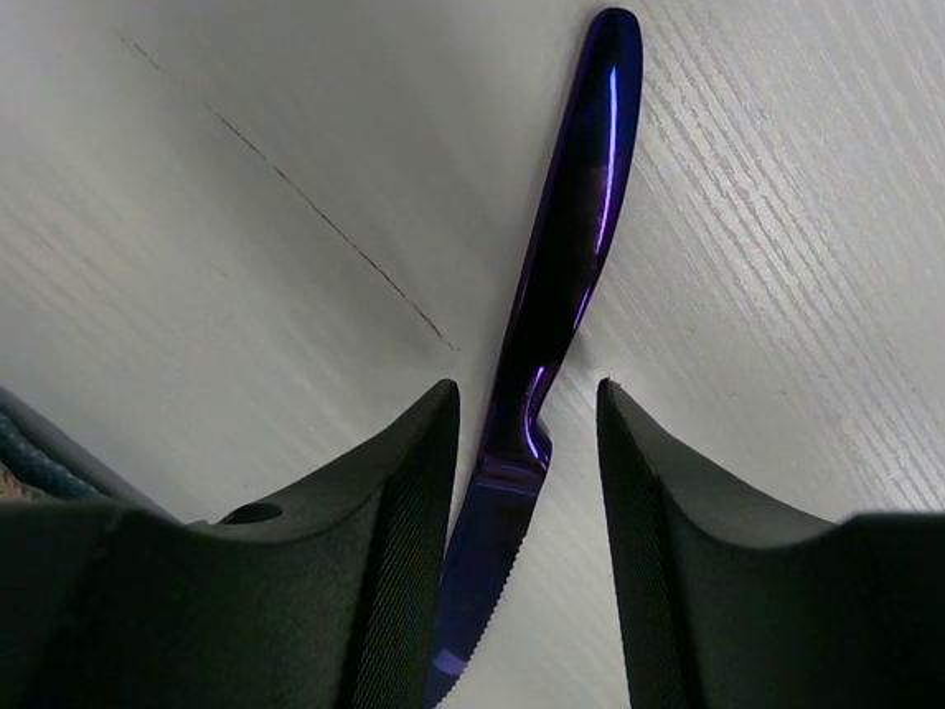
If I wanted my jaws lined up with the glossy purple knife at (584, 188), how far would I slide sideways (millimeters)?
12 mm to the right
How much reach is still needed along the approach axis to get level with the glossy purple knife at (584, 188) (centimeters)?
2.6 cm
